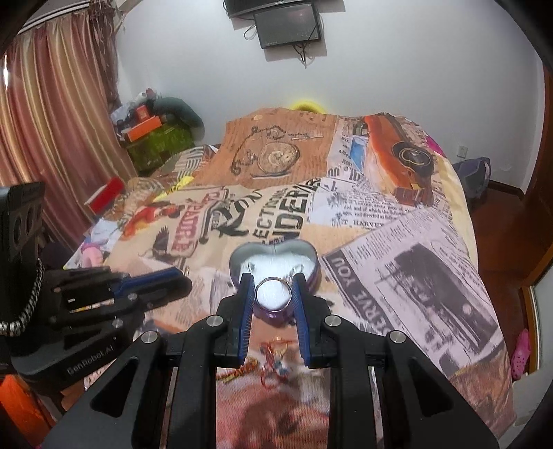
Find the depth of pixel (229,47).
Approx. 108.0 cm.
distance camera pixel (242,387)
Approx. 14.8 cm.
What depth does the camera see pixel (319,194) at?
Approx. 33.7 cm.
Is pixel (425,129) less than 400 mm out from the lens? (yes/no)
No.
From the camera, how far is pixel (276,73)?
Approx. 115.7 cm.
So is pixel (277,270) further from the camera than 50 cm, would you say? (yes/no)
No.
